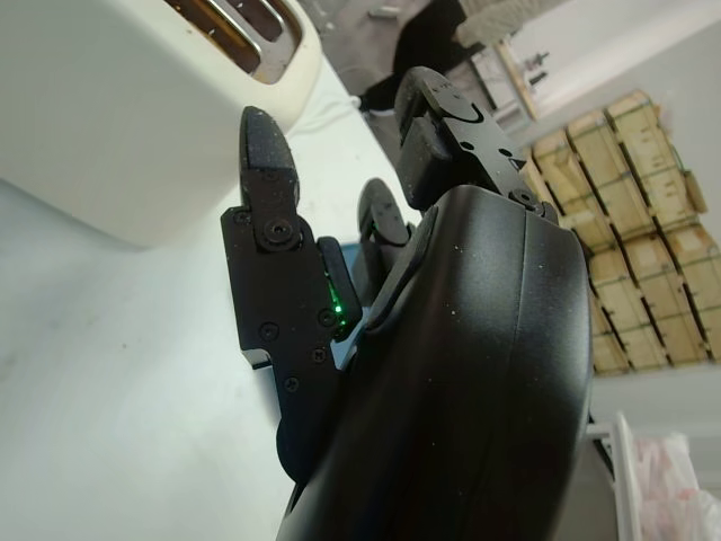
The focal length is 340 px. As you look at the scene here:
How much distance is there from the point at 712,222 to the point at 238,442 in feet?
11.779

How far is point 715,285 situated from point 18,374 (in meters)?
3.523

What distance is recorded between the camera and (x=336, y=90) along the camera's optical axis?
0.573 metres

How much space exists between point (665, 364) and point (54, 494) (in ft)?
12.827

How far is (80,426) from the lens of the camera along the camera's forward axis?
0.599 feet

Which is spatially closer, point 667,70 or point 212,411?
point 212,411

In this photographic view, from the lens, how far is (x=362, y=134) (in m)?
0.590

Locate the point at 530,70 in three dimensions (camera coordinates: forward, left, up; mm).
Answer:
(3066, -1626, 1777)

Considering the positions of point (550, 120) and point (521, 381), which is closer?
point (521, 381)

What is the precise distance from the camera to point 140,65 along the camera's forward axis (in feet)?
0.440

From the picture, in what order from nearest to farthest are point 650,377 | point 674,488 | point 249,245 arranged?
1. point 249,245
2. point 674,488
3. point 650,377

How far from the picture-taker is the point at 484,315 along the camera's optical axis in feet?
0.201

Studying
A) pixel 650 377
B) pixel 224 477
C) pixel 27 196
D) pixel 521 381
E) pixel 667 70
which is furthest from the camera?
pixel 650 377

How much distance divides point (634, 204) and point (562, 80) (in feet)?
4.032

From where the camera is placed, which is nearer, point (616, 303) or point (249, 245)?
point (249, 245)

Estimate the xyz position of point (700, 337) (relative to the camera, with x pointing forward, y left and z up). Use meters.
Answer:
(2.549, -2.694, -0.552)

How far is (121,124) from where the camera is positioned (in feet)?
0.509

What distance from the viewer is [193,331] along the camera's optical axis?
0.811ft

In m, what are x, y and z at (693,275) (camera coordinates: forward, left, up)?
(2.419, -2.494, -0.069)

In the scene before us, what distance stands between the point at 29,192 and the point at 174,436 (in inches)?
6.60

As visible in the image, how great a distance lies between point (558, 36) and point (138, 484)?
3899 mm

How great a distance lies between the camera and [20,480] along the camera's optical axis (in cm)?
15.7

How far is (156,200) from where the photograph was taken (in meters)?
0.193
